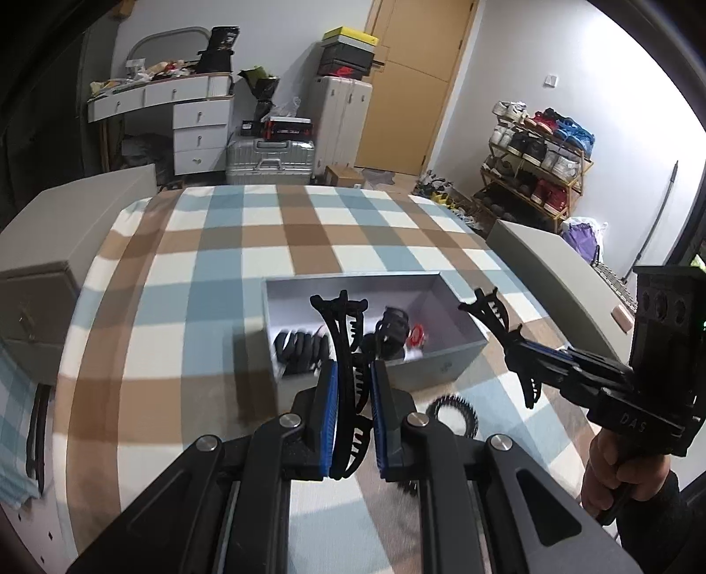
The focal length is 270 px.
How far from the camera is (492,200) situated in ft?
4.977

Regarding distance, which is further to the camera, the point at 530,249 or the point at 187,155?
the point at 187,155

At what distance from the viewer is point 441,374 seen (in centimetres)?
22.9

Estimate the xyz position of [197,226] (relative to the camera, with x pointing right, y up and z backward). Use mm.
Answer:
(-240, 116, -356)

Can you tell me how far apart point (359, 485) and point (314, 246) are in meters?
0.303

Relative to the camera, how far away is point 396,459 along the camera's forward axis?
0.218 ft

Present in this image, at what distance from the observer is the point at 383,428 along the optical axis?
7.7cm

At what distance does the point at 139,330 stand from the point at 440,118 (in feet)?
8.622

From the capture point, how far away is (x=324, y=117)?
1.318 metres

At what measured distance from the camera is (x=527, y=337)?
1.110 ft

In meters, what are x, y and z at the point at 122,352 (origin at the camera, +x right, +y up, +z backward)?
(-0.224, -0.048, -0.189)

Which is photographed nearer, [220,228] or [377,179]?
[220,228]

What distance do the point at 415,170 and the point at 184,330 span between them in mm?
2565

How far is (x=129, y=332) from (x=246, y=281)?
0.491 ft

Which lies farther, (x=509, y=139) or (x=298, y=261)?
(x=509, y=139)

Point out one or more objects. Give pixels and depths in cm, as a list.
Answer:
- shoe rack (534,155): 108.4 cm
- black clip (393,329): 23.3 cm
- grey open box (446,364): 21.6 cm

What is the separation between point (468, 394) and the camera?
0.821ft

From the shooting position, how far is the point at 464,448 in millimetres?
69
